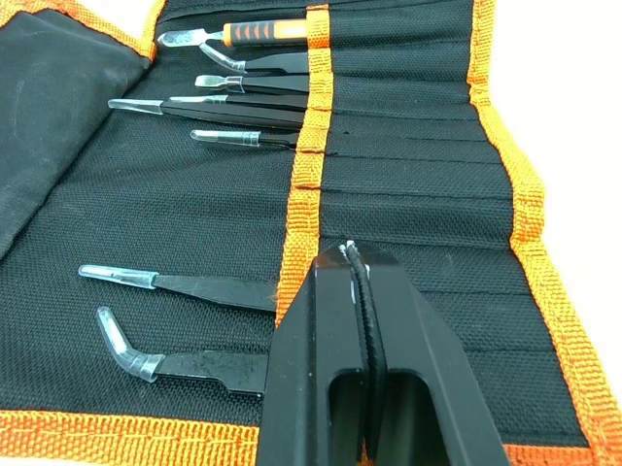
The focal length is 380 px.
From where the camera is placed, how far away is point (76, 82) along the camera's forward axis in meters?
0.16

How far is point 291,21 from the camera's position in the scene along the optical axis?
0.17 meters

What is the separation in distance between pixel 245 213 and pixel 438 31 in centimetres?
11.6

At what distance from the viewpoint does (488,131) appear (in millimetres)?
139

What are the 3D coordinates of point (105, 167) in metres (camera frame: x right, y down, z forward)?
(-0.077, -0.023, 0.143)

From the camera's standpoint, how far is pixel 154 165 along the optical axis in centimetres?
14.1

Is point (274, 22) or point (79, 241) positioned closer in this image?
point (79, 241)

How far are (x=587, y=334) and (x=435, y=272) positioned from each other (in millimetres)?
38

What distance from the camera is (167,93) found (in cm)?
17.0

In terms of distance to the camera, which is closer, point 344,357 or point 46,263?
point 344,357

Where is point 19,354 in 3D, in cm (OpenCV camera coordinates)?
(-7.3, 3.2, 9.5)

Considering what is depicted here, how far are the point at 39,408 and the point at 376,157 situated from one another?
0.374 ft

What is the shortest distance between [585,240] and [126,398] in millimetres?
129

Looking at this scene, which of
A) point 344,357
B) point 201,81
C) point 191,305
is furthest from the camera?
point 201,81

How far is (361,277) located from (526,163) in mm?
80

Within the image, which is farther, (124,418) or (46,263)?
(46,263)

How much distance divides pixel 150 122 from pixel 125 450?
11.9 cm

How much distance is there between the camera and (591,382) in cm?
8.6

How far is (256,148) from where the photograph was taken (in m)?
0.14

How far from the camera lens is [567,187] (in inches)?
4.89

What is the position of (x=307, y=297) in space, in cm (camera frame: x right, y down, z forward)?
(-0.1, 1.3, 7.2)

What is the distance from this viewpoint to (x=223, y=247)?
0.378 ft

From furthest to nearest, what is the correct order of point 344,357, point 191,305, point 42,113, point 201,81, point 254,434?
1. point 201,81
2. point 42,113
3. point 191,305
4. point 254,434
5. point 344,357
